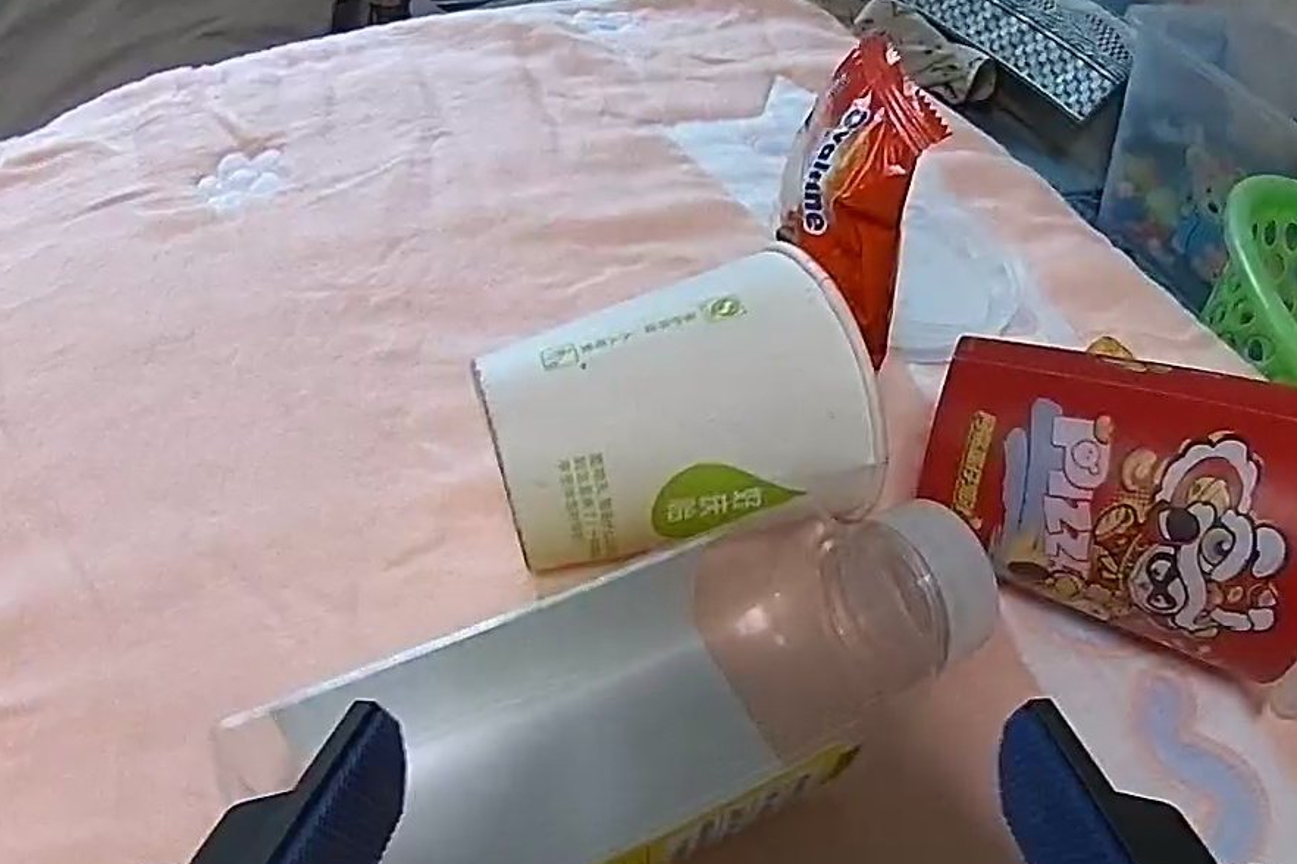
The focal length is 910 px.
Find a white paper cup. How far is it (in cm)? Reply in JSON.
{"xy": [717, 398], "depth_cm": 19.4}
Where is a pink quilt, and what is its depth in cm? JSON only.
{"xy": [56, 425], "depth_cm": 24.0}
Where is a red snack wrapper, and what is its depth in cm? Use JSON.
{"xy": [864, 140], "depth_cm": 19.3}
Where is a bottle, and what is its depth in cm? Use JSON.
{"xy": [588, 736], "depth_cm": 15.9}
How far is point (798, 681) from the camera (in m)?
0.171
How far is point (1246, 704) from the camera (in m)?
0.212
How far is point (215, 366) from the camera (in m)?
0.260
